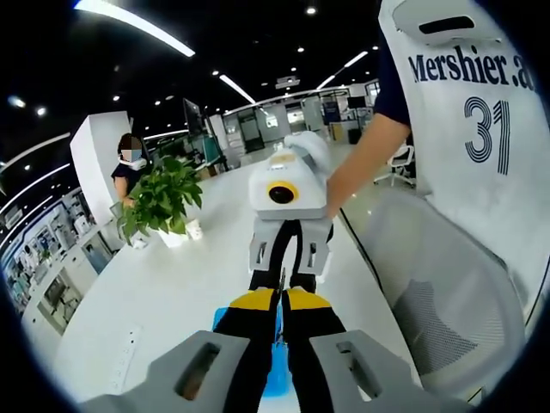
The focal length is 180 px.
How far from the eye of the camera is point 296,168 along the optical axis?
0.504ft

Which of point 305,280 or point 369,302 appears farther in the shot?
point 369,302

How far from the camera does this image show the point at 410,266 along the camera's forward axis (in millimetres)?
273

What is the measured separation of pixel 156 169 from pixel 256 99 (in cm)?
513.5

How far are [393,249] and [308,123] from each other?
5.48 meters

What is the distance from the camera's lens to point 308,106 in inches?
191.04

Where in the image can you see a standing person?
(127, 175)

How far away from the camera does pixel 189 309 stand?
353 millimetres

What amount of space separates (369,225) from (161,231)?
719 mm

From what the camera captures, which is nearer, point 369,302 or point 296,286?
point 296,286

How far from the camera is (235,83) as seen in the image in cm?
370.7

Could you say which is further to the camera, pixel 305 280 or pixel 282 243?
pixel 282 243

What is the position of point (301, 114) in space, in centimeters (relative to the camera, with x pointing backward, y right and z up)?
(-494.9, 67.7, 280.5)

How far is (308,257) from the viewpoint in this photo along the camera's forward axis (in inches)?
6.55

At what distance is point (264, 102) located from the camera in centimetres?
472.3

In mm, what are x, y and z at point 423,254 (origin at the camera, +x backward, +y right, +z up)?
(-252, 269, -86)

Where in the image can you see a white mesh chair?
(446, 292)

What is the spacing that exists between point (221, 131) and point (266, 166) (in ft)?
18.44

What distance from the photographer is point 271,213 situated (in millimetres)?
193
